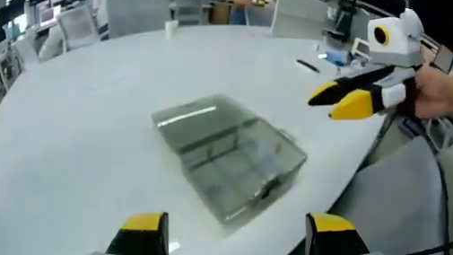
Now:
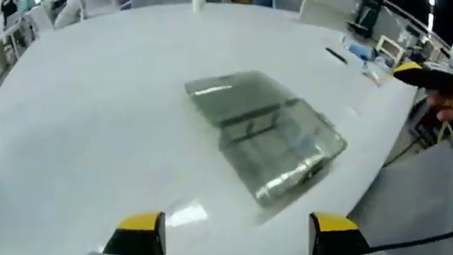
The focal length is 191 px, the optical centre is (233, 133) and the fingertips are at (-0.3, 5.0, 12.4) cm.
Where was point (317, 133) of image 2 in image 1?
[279, 149]
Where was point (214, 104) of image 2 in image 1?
[177, 132]
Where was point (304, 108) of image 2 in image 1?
[264, 126]
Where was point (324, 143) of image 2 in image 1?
[284, 158]
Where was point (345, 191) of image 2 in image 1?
[311, 202]
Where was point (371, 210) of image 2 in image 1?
[351, 216]
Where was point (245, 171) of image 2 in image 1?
[206, 192]
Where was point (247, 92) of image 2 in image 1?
[206, 118]
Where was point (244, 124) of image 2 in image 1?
[202, 149]
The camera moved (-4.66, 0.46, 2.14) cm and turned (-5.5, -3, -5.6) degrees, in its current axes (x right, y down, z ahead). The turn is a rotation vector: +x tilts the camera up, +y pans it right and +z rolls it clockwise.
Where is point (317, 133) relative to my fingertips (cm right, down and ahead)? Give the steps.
Same point in image 1: (279, 149)
Lens distortion: too large to triangulate
Estimated depth: about 30.1 cm
Right of the camera: about 14.2 cm
Down from the camera: about 0.0 cm
From the fingertips = (right, down, depth) - fingertips = (14.2, 0.0, 30.1) - (-0.3, 5.0, 12.4) = (14.5, -5.0, 17.7) cm
Is that point where the fingertips would close? no
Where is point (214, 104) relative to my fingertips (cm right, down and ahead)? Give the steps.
Same point in image 1: (177, 132)
Lens distortion: too large to triangulate
Estimated depth: about 29.2 cm
Right of the camera = (x - centre x) * depth / focal length = (214 - 233) * 29.2 / 191 = -2.9 cm
Down from the camera = (y - centre y) * depth / focal length = (104 - 133) * 29.2 / 191 = -4.4 cm
From the fingertips = (right, down, depth) - fingertips = (-2.9, -4.4, 29.2) - (-0.3, 5.0, 12.4) = (-2.6, -9.4, 16.8) cm
Is that point where the fingertips would close? no
